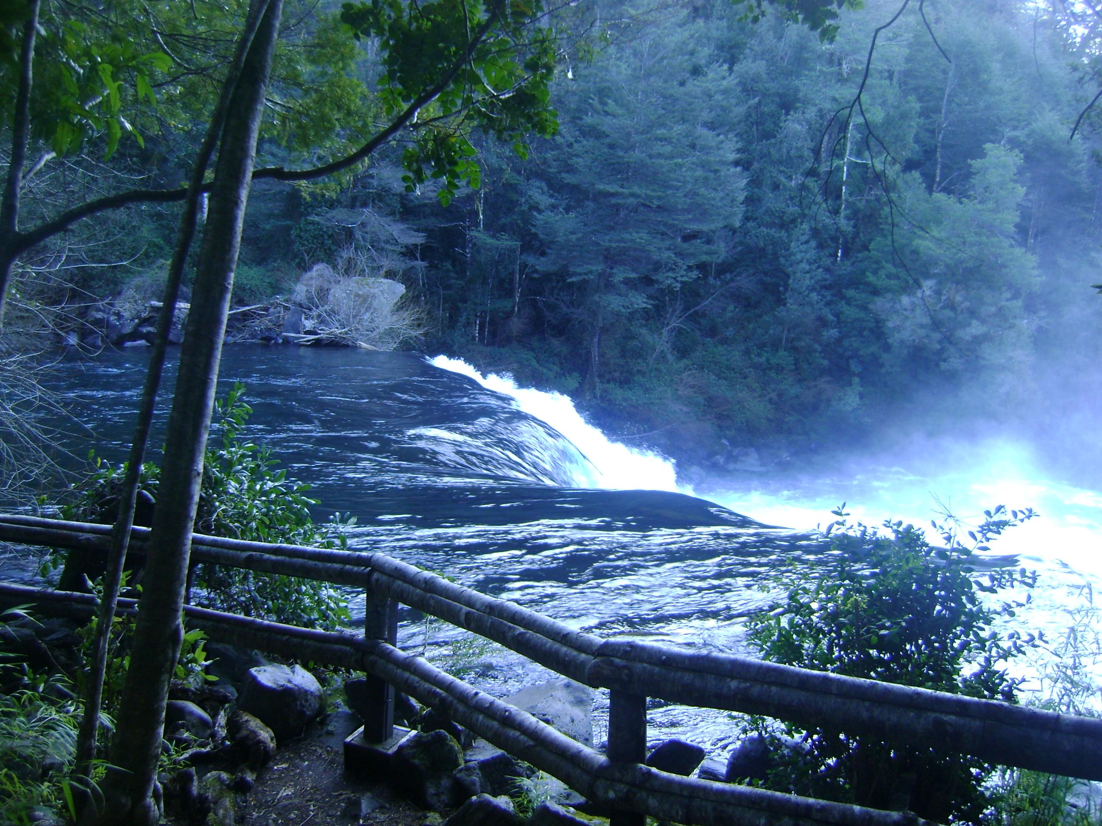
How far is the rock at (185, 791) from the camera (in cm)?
265.8
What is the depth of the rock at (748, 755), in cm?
347.1
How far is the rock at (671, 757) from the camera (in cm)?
342.4
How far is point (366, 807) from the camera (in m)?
2.914
